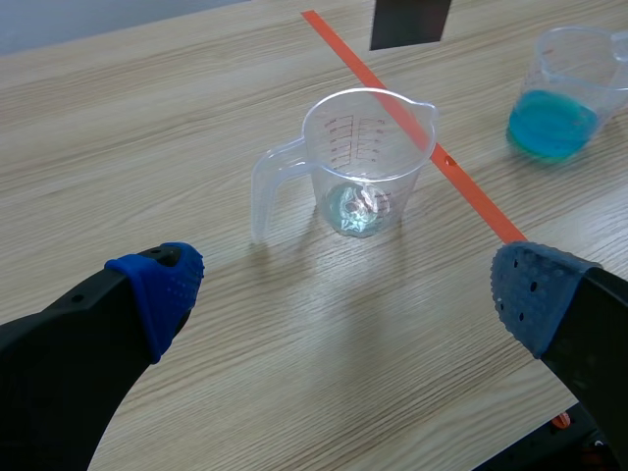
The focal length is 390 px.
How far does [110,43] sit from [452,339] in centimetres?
52.2

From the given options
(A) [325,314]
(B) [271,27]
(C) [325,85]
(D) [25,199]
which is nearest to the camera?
(A) [325,314]

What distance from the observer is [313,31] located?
497mm

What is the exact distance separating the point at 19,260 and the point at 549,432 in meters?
0.41

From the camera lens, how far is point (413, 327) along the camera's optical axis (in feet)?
0.93

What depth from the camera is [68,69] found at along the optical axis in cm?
45.2

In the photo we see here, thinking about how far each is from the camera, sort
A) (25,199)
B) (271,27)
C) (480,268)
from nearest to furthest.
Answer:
(480,268) → (25,199) → (271,27)

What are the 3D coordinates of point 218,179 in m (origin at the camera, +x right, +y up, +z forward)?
(-0.092, 0.060, 0.360)

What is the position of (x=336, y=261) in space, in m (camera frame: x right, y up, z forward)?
(0.015, -0.015, 0.312)

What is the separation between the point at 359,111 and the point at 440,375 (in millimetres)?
205

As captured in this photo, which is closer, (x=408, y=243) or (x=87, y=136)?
(x=408, y=243)

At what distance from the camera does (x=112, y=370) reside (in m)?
0.08

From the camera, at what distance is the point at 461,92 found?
0.43m

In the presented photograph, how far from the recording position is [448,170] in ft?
1.20

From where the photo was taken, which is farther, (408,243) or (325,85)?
(325,85)

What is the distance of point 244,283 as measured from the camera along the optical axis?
0.30m

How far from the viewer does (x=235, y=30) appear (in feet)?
1.63

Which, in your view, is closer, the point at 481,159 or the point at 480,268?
the point at 480,268

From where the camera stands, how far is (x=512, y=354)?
0.27 metres

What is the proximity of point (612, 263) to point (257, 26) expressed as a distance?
48.1 cm

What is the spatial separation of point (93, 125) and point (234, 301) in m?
0.26

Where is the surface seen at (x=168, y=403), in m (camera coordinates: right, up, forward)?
(-0.099, -0.107, 0.254)

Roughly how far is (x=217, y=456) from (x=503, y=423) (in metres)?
0.18
